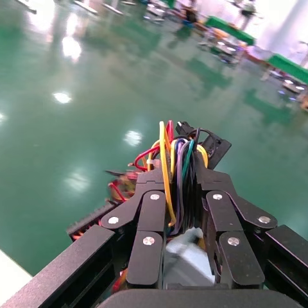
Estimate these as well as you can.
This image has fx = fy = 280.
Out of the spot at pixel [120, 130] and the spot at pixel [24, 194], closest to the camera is the spot at pixel [24, 194].
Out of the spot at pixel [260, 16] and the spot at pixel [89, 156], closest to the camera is the spot at pixel [89, 156].
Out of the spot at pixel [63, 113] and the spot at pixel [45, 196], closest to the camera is the spot at pixel [45, 196].
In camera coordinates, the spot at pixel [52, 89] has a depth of 7 ft.
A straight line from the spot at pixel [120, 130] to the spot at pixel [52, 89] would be 2 ft long.
